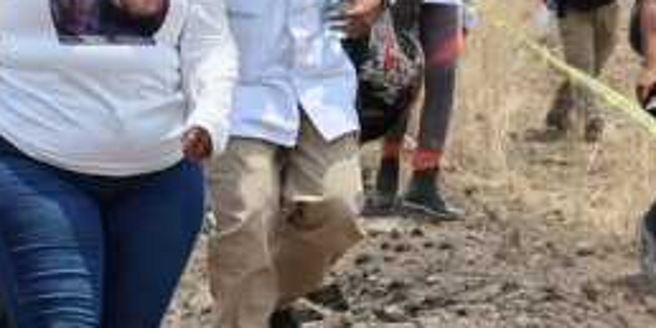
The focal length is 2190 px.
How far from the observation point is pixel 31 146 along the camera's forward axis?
14.1 feet

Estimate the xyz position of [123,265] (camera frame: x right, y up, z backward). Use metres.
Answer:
(-0.41, -0.20, -4.39)

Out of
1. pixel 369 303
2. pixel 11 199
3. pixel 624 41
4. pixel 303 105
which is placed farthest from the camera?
pixel 624 41

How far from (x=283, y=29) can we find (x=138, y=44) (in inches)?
54.4

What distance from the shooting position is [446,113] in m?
9.33

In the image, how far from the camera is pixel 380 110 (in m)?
6.52

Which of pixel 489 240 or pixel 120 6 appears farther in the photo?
pixel 489 240

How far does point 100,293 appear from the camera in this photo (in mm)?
4348

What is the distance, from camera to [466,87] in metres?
12.9

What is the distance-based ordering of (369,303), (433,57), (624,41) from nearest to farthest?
(369,303) < (433,57) < (624,41)

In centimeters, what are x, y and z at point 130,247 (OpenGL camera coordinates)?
(-39, -17, -438)

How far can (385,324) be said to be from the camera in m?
7.26

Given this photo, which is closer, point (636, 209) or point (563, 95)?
point (636, 209)

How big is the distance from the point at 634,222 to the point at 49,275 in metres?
5.96

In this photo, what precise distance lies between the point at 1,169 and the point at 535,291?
11.7ft

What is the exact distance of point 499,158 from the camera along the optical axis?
11377 millimetres

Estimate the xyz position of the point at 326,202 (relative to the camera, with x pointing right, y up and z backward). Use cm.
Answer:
(0, -10, -584)

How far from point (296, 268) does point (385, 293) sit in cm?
178

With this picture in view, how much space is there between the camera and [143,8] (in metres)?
4.38

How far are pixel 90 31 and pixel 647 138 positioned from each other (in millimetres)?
6605

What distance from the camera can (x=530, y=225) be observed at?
32.3 ft

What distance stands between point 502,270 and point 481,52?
19.1ft

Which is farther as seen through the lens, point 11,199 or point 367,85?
point 367,85
